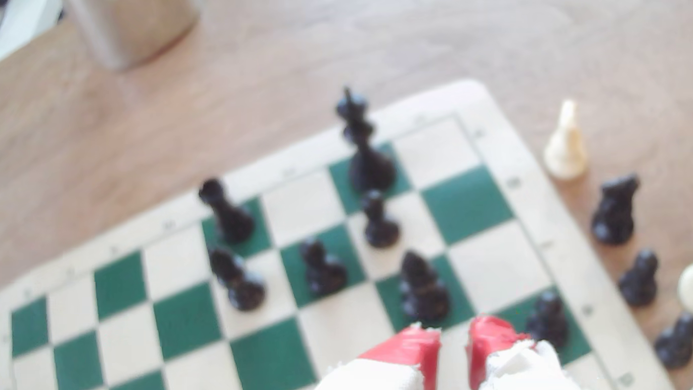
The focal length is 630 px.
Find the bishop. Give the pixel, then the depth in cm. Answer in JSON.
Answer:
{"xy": [421, 288], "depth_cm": 23.8}

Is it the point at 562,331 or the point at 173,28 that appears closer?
the point at 562,331

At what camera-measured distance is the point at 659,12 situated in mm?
317

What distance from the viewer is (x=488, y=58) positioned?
32.1cm

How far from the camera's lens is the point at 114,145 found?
35.0 cm

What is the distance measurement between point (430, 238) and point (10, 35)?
0.631 m

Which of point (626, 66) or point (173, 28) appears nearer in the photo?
point (626, 66)

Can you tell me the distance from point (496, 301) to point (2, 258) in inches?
11.52

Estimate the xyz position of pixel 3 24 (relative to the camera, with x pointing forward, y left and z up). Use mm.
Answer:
(665, 470, 230)

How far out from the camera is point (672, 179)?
10.15 inches

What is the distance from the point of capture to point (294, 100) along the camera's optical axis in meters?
0.333

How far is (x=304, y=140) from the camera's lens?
31.5cm

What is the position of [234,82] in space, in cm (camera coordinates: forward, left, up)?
(35.3, 6.6, 6.5)

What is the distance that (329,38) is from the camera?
0.354 meters

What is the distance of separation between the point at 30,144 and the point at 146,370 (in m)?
0.205

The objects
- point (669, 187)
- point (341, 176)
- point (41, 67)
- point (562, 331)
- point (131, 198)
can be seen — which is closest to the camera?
point (562, 331)

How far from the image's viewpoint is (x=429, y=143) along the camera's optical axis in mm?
298

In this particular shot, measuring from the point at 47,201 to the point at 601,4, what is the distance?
0.355 metres
